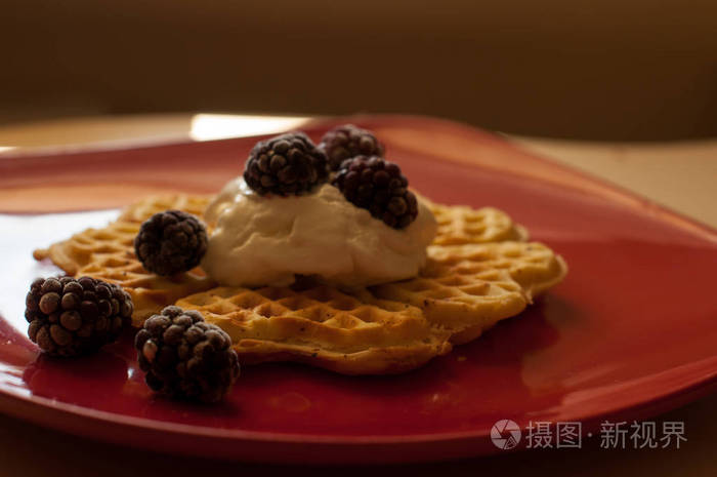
Compute the depth of the frosted blackberry seen at (76,314) in camera coordinates. Reply in plain English.
324 millimeters.
Which is further off, the point at (145,275) or the point at (204,340)? Reply in plain English.
The point at (145,275) is farther.
Estimate, in the real 3D scene, the distance from the whipped cream seen at (308,239) to the point at (204,340). Reply in plain English.
Estimated: 56 millimeters.
From the camera's point of view, is the whipped cream more than 500 millimeters away? Yes or no?
no
Give the depth of the point at (451,375) relative to the camera. Reply in plain English.
I'd say 335 millimeters.
The frosted blackberry seen at (76,314) and the point at (284,219): distance? Reply in plain English.
Straight line: 60 millimeters.
